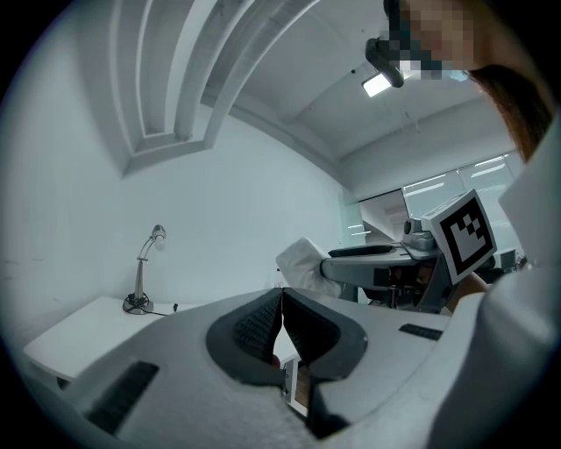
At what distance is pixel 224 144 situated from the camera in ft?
3.24

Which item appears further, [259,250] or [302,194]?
[302,194]

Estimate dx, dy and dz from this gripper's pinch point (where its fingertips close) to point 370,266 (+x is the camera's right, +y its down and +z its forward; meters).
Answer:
(0.081, -0.011, 0.005)

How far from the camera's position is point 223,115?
65.2 cm

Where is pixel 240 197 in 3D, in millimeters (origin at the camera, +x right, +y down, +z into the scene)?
(-315, -202, 993)

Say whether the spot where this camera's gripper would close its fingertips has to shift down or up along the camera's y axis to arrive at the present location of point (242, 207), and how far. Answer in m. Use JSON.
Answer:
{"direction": "up", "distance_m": 0.179}

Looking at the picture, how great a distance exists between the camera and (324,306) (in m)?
0.07

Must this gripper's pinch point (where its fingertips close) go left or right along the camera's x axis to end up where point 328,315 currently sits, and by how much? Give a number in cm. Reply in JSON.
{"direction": "right", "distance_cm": 1.7}

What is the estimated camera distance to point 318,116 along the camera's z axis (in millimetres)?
1935

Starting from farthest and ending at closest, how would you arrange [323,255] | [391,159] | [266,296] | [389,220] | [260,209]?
[389,220] > [391,159] > [260,209] > [323,255] > [266,296]

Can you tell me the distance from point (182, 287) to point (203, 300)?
0.500 ft

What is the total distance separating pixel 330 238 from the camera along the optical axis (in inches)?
65.70

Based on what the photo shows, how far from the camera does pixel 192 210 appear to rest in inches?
29.79

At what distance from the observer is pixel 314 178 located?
1723 mm

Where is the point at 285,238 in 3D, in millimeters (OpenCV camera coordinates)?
(38, 131, 1194)

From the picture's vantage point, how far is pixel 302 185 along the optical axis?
1.52m

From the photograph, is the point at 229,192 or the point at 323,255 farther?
the point at 229,192

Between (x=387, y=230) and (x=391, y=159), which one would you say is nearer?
(x=391, y=159)

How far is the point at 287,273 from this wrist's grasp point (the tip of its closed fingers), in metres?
0.07

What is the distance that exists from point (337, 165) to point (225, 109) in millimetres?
2684

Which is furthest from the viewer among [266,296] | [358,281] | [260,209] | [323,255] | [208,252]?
[260,209]

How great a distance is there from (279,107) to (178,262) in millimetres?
2366

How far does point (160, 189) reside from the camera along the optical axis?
64.7 centimetres

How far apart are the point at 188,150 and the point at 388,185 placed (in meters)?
3.02

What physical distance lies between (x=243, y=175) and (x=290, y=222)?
1.985 feet

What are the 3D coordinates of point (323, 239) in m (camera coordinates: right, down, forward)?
(0.524, 0.198, 1.575)

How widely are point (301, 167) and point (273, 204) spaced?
29.97 inches
